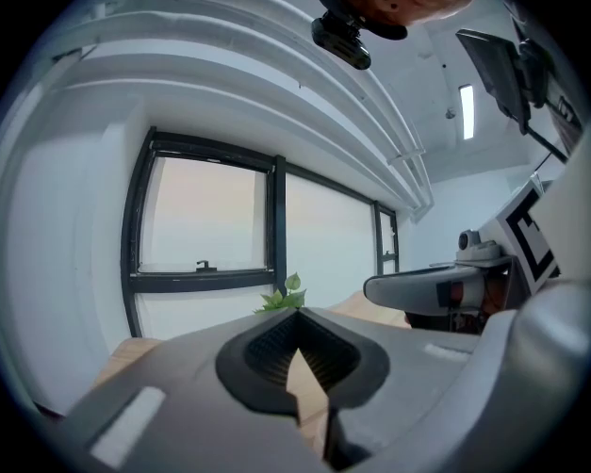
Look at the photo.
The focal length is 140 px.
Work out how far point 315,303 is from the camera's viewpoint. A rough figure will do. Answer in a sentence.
In this image, the depth of point 315,303 is roughly 45in.

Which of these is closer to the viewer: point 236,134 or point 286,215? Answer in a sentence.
Of point 236,134 and point 286,215, the lower depth value goes to point 236,134.

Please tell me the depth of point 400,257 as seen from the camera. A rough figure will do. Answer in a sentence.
From the lens, point 400,257 is about 90in away.

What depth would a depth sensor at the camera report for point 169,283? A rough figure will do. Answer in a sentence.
In camera coordinates, point 169,283 has a depth of 22in.

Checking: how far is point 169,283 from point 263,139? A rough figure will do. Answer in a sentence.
The direct distance between point 169,283 and point 263,139 works out to 39in.

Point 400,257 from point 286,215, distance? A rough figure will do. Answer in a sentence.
The vector from point 400,257 to point 286,215 has a length of 95in.

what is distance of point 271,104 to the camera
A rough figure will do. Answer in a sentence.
Point 271,104 appears at a camera distance of 27in.

